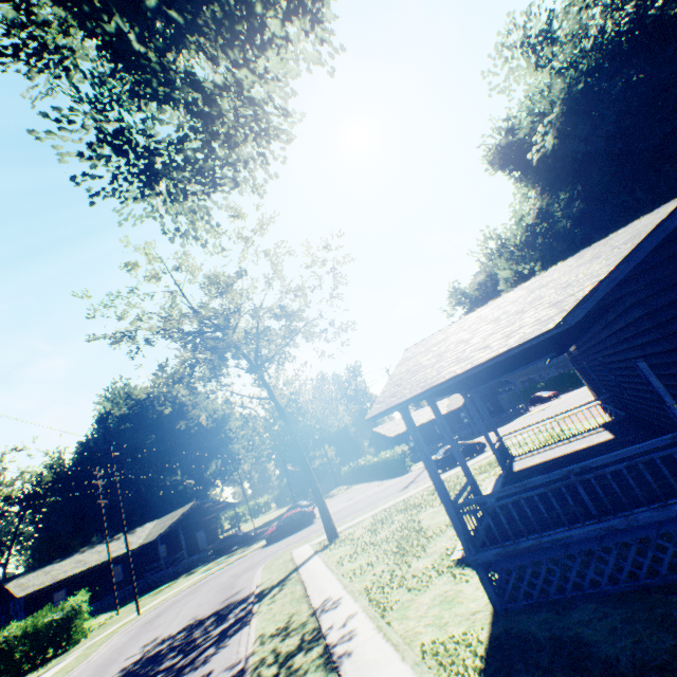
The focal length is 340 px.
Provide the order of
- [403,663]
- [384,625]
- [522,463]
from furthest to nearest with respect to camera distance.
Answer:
[522,463]
[384,625]
[403,663]

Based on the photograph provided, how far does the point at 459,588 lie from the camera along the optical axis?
8.34 m

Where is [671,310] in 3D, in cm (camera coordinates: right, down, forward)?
(574, -48, 584)

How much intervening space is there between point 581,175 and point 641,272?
16682mm

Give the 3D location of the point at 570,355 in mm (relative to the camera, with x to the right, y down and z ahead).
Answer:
(13794, 1037, 20109)

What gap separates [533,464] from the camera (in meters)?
12.7

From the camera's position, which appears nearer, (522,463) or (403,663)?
(403,663)

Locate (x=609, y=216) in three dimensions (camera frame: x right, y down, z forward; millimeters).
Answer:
(14340, -6457, 17891)

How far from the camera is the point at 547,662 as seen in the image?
5.10m

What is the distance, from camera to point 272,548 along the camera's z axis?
27.0 metres

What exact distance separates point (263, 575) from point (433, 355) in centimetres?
1654

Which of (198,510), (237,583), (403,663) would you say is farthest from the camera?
(198,510)

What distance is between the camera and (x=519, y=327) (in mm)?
7344

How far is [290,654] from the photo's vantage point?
8.55 metres

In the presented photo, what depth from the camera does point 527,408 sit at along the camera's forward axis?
168 ft

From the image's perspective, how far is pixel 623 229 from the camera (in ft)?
33.3

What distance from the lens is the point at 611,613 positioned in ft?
18.1

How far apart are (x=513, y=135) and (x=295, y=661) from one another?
32781 mm

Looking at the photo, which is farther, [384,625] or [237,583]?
[237,583]

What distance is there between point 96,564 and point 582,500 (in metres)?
45.6

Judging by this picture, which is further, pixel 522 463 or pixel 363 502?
pixel 363 502

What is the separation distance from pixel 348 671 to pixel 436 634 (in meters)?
1.92

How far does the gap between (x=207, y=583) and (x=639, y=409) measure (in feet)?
90.8
